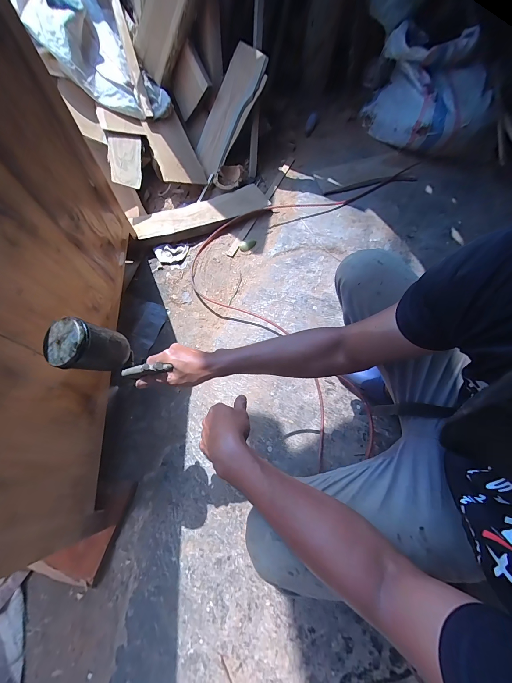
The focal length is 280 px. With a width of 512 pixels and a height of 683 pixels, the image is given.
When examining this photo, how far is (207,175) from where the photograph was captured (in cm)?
121.3

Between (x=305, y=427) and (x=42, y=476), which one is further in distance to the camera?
(x=305, y=427)

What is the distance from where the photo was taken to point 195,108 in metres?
1.176

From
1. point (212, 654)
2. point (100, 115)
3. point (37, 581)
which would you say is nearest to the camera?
point (212, 654)

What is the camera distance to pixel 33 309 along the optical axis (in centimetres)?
53.6

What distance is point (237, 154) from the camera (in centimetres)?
112.7

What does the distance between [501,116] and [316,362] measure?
130.3cm

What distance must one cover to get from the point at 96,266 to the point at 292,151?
993 millimetres

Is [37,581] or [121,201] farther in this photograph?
[121,201]

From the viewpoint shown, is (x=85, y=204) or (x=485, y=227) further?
(x=485, y=227)

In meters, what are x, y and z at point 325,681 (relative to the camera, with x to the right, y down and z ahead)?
(0.149, 0.730, 0.593)

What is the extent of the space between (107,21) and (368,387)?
5.778ft

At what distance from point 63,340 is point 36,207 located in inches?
13.49

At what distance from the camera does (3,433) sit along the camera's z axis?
45.3cm

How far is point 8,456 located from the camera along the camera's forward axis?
1.507 ft

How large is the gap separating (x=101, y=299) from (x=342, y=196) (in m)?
0.966

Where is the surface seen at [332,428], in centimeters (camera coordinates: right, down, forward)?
(21.9, 25.0, 79.5)

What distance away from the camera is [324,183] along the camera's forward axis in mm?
1128

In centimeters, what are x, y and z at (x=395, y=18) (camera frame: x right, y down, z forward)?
(49.8, -115.4, 98.8)

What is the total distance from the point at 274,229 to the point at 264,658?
1244mm

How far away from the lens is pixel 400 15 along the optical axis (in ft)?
3.202

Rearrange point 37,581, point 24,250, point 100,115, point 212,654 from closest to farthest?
point 24,250 < point 212,654 < point 37,581 < point 100,115

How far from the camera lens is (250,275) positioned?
103.3cm
